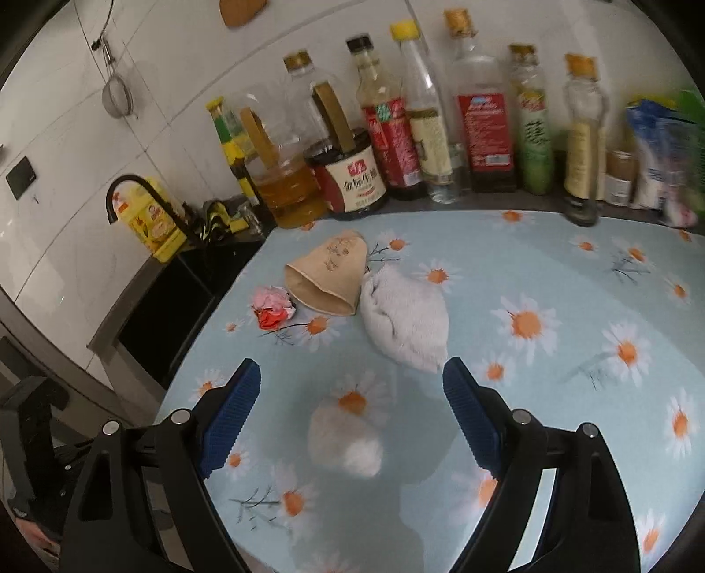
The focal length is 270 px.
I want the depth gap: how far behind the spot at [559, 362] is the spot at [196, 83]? About 201 mm further away.
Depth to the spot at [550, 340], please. I'd estimate 174 mm.
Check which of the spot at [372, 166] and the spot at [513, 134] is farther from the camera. The farther one is the spot at [372, 166].
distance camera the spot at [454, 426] That's 167 mm.
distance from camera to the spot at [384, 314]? Estimated at 189 mm.
